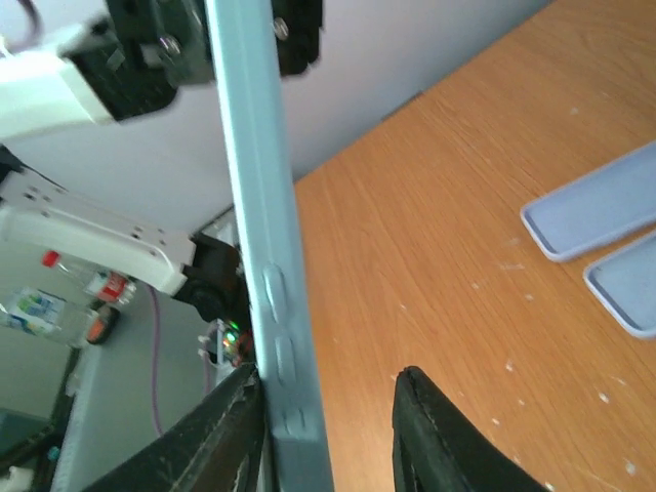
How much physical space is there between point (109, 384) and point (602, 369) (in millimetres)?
766

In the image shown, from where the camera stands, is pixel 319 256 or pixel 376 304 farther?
pixel 319 256

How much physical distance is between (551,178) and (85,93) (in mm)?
449

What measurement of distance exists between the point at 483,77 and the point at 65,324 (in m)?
0.910

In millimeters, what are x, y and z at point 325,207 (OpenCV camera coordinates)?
(-4, -58, 644)

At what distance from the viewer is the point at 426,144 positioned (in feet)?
1.927

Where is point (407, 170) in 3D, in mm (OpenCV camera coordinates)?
(115, -106, 579)

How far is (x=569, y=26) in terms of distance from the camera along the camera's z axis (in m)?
0.548

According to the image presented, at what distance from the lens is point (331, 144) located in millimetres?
778

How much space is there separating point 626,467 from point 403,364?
19.6cm

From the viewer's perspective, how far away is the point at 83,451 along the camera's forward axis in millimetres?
666

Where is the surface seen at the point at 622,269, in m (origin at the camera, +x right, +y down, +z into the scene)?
(0.257, 0.022, 0.346)

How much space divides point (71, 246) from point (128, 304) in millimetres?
479

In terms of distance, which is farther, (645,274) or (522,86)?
(522,86)

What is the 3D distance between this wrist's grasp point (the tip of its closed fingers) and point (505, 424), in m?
0.310

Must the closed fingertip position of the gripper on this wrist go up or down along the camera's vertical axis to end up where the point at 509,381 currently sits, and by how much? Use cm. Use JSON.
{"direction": "down", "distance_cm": 9.0}

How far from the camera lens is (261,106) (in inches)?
3.13

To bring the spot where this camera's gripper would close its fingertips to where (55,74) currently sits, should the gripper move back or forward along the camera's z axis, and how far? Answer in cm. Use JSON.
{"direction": "forward", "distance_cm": 18.2}

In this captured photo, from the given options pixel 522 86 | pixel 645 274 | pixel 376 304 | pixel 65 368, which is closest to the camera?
pixel 645 274

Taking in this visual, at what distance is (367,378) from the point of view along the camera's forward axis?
43.8 cm

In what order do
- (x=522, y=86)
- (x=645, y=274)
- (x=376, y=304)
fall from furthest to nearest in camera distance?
(x=522, y=86), (x=376, y=304), (x=645, y=274)

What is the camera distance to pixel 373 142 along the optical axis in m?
0.665

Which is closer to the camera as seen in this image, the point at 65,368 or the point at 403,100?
the point at 403,100

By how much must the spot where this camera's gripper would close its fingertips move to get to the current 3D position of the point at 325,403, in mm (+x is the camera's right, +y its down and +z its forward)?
(-4, 147, 355)

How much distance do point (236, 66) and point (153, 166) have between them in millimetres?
742

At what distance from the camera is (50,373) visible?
0.892 meters

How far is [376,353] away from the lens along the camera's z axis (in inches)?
17.65
